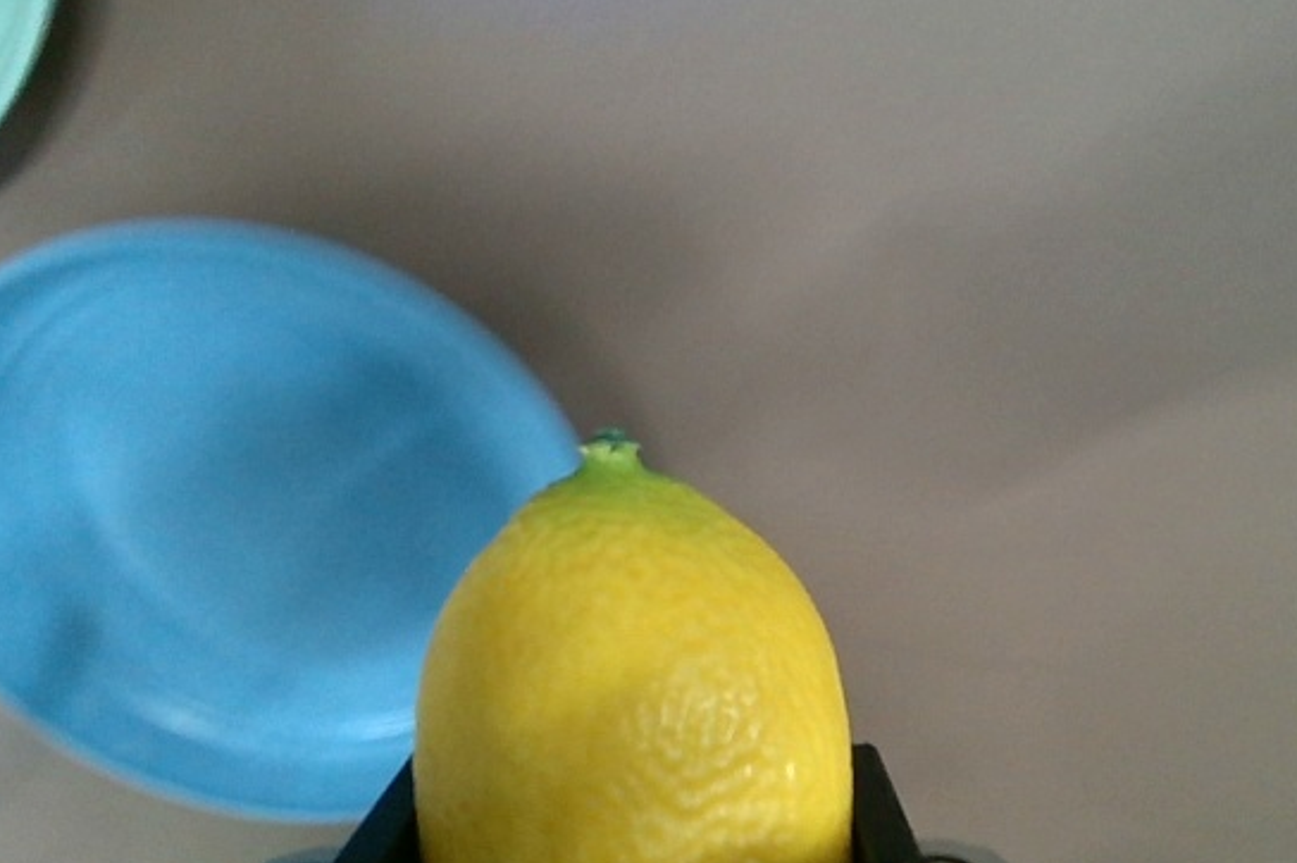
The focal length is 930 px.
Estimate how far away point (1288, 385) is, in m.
0.254
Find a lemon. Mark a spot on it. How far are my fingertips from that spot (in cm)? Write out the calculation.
Where the fingertips would meet: pixel (646, 778), depth ≈ 16.4 cm
Lemon: pixel (635, 730), depth ≈ 10.9 cm
Ahead = object depth - fingertip depth = 10.9 - 16.4 = -5.5 cm
Right of the fingertips ≈ 0.2 cm
Down from the fingertips ≈ -2.6 cm
Straight-line distance = √(ahead² + right² + down²) = √((-5.5)² + 0.2² + (-2.6)²) = 6.1 cm
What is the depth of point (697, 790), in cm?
10.9
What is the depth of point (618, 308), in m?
0.246
